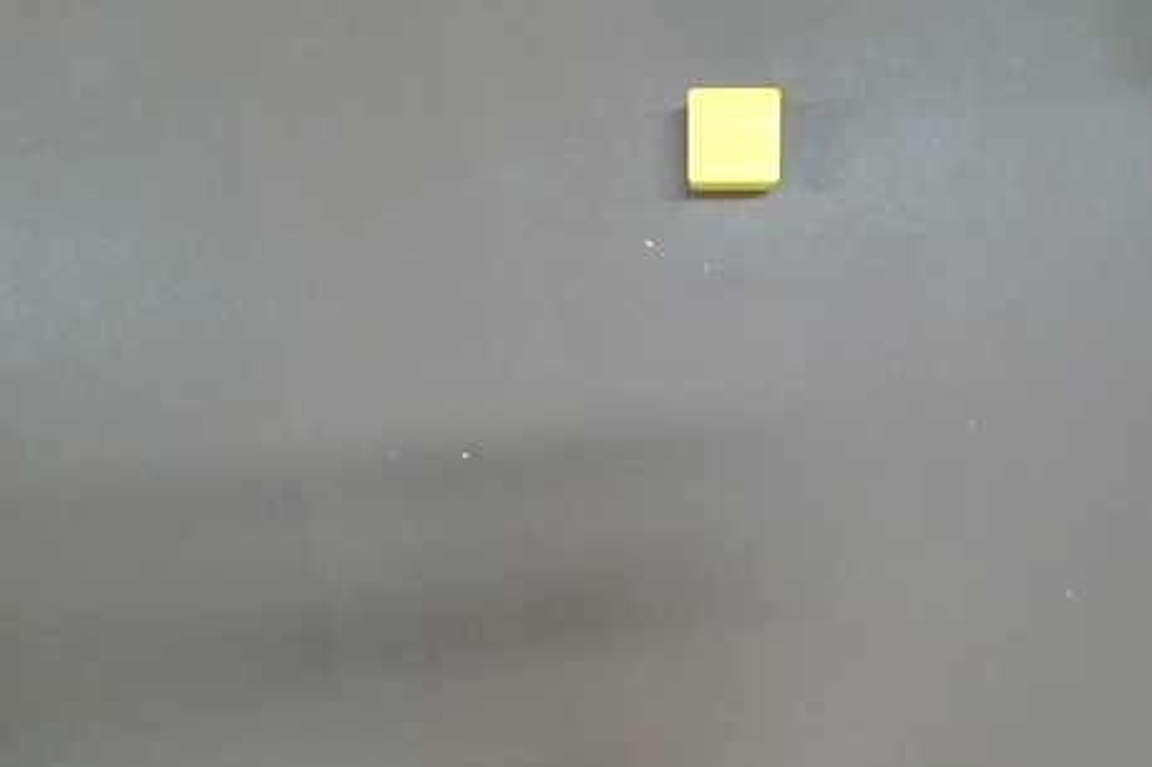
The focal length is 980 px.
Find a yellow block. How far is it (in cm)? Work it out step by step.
Location: (735, 121)
Endpoints: (734, 89), (734, 189)
Span in pixels = 189 - 89 = 100 px
Physical span: about 5.2 cm
Depth = focal length * physical span / span in pixels = 980 * 5.2 / 100 = 51.0 cm
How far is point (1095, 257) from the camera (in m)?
0.578
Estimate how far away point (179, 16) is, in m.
0.558
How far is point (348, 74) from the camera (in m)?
0.563
